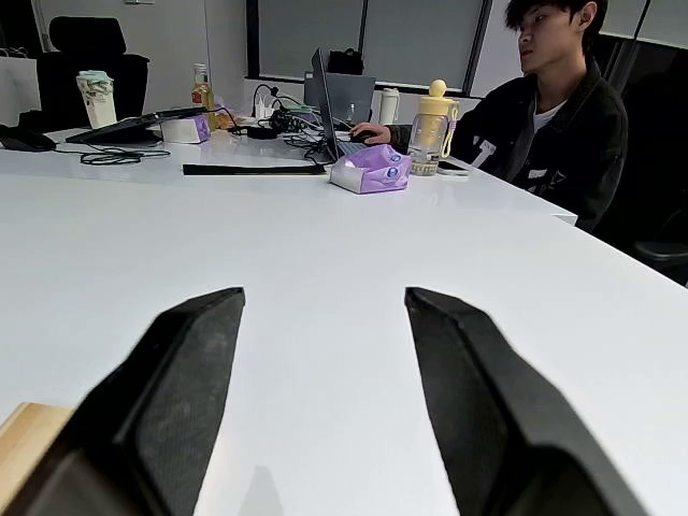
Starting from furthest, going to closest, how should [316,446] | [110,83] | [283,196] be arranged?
[110,83] > [283,196] > [316,446]

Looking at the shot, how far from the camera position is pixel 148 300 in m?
0.25

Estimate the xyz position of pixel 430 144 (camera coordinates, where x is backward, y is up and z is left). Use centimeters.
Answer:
(-70.0, 28.2, -20.3)

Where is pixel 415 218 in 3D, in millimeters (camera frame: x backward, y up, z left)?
(-463, 82, -114)

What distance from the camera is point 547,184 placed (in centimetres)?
84.4

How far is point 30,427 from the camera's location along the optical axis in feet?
0.43

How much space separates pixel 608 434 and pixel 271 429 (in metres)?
0.18

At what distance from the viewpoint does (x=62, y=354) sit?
19.5 centimetres

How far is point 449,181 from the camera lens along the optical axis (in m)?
0.71

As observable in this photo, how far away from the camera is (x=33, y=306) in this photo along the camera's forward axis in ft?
0.76

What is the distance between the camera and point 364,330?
0.23 meters

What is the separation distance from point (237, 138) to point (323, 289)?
0.91 metres

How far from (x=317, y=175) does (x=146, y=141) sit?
0.50 metres

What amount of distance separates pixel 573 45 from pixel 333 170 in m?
0.73

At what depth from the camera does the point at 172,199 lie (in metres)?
0.46

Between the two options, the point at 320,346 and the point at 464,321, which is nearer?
the point at 464,321

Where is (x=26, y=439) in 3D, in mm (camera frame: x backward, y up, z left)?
(-127, -65, 123)

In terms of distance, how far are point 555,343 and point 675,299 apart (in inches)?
6.99

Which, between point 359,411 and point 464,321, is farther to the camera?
point 359,411

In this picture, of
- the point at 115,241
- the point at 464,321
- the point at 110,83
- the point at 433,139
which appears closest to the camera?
the point at 464,321

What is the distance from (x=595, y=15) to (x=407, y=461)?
113.7 cm

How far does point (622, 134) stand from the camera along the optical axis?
0.76 metres

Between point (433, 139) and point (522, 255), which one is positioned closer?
point (522, 255)
